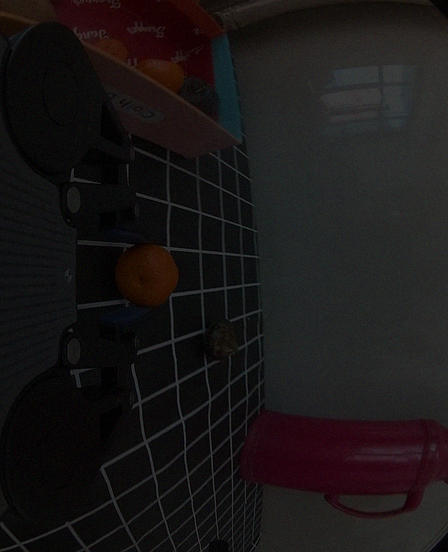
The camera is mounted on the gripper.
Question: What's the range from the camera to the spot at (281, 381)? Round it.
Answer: 41 cm

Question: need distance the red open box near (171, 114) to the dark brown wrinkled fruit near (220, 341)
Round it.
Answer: 20 cm

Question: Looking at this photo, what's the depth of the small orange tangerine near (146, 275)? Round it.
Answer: 14 cm

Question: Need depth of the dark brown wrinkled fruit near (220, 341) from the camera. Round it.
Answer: 24 cm

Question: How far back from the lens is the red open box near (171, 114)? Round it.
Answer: 15 cm

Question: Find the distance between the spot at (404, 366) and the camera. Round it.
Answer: 30 cm

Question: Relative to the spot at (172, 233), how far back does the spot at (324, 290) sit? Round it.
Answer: 15 cm

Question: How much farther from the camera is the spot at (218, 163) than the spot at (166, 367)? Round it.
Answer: 9 cm

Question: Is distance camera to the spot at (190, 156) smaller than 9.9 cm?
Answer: no

